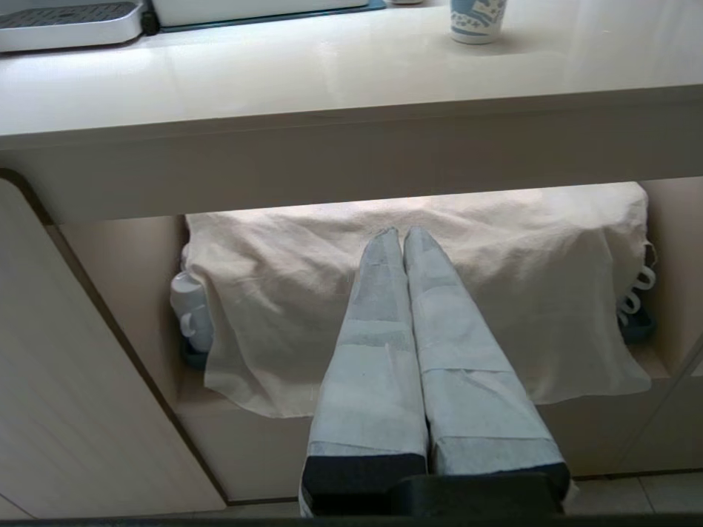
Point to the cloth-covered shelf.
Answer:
(419, 294)

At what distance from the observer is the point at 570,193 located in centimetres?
76.3

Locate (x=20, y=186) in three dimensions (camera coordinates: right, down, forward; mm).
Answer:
(-319, -75, 467)

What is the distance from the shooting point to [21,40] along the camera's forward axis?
1.955 feet

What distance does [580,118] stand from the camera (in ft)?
1.427

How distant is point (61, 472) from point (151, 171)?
2.334 feet

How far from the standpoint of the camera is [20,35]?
594 millimetres

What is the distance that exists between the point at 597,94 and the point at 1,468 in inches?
42.80

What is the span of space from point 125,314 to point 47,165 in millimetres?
249

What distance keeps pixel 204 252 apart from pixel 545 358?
1.891 feet

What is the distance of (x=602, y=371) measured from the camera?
75.0 centimetres

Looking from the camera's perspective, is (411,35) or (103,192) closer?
(103,192)

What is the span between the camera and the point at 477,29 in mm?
513

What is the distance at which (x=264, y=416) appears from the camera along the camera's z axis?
0.767m

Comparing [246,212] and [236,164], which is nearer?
[236,164]

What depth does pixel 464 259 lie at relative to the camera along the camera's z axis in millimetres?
732

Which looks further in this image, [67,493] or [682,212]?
[67,493]

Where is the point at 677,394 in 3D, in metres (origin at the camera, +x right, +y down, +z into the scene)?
(0.555, 0.222, 0.792)
